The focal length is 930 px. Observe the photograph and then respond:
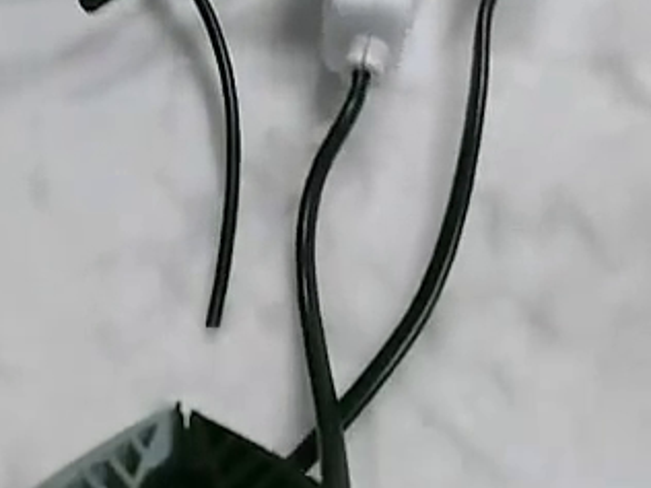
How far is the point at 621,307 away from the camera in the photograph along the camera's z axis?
0.543 ft

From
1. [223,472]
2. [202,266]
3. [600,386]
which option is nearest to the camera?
[223,472]

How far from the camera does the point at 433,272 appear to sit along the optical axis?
16.8 cm

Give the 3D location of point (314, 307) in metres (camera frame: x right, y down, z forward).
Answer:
(-0.002, 0.012, 0.170)

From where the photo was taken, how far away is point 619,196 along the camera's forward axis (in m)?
0.174

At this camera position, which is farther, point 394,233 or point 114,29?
point 114,29

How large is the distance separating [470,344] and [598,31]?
6.8cm

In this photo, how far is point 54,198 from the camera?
0.195 m

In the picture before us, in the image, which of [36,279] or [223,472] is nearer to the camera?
[223,472]

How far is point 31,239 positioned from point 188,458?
3.52 inches

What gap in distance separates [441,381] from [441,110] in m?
0.055

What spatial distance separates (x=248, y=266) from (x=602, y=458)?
0.230 ft

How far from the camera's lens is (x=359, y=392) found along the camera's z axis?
0.162 metres

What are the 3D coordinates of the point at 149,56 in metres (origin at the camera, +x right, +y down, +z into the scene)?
(-0.039, -0.042, 0.206)

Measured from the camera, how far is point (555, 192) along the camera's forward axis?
0.176m

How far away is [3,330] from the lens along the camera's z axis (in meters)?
0.184

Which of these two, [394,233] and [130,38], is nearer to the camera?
[394,233]

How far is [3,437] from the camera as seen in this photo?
6.85 inches

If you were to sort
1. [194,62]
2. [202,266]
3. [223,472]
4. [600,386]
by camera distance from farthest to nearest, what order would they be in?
[194,62] > [202,266] > [600,386] > [223,472]

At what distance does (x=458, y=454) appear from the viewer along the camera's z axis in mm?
159

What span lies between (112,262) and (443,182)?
67 mm

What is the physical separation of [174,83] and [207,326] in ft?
0.191

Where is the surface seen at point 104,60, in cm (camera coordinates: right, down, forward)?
(-5.0, -4.1, 20.8)
